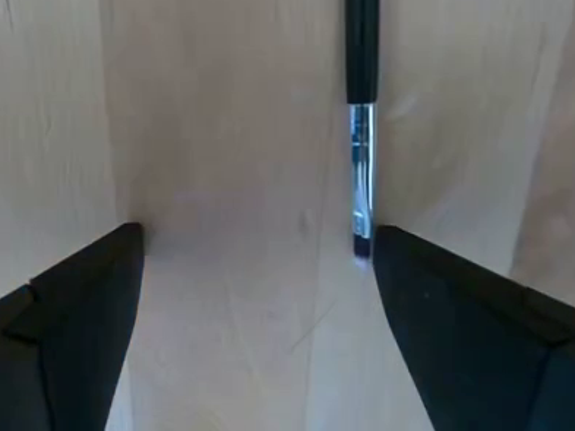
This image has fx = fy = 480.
gap between jaw tips and the dark handle @ <365, 24>?
(A) 1 centimeter
(B) 3 centimeters
(C) 5 centimeters
(D) 10 centimeters
Answer: C
